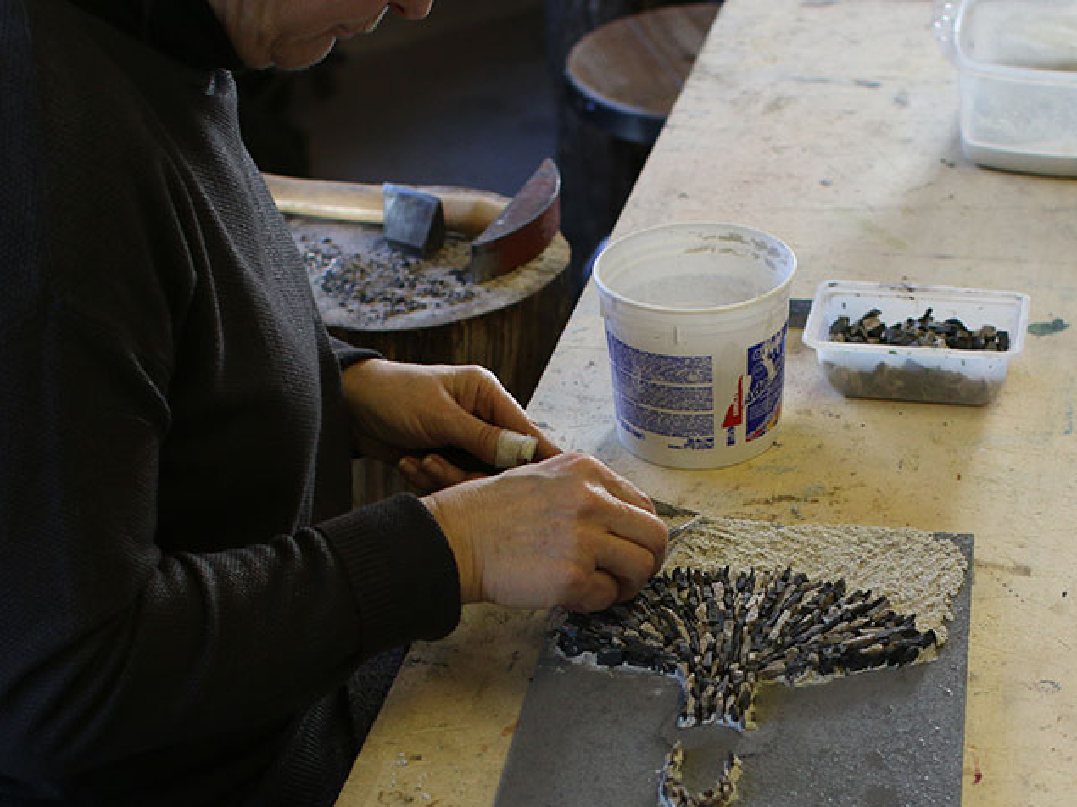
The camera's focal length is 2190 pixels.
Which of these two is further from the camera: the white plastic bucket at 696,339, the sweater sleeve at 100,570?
white plastic bucket

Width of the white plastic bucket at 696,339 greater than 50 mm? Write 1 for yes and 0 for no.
1

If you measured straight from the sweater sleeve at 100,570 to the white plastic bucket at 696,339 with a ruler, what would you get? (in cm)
42.8

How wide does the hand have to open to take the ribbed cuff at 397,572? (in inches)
3.1

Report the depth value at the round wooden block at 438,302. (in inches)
70.3

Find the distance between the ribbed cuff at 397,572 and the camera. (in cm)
116.3

